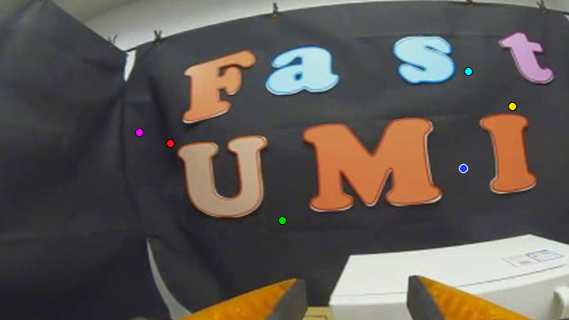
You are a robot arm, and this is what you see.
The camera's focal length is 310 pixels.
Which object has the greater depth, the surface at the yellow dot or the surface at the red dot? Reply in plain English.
As for the surface at the yellow dot and the surface at the red dot, the farther away is the surface at the red dot.
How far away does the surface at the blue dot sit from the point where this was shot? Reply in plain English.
From the viewpoint of this photo, the surface at the blue dot is 0.655 m away.
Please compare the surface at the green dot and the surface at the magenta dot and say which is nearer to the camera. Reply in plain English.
Of the surface at the green dot and the surface at the magenta dot, the one in front from the camera's view is the surface at the green dot.
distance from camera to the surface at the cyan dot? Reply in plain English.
From the viewpoint of this photo, the surface at the cyan dot is 0.670 m away.
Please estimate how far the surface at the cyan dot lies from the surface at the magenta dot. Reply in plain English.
The straight-line distance between the surface at the cyan dot and the surface at the magenta dot is 1.001 m.
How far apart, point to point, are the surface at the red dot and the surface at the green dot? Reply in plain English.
The Euclidean distance from the surface at the red dot to the surface at the green dot measures 0.419 m.
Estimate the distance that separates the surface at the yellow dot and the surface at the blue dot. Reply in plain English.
The estimated distance from the surface at the blue dot to the surface at the yellow dot is 0.257 m.
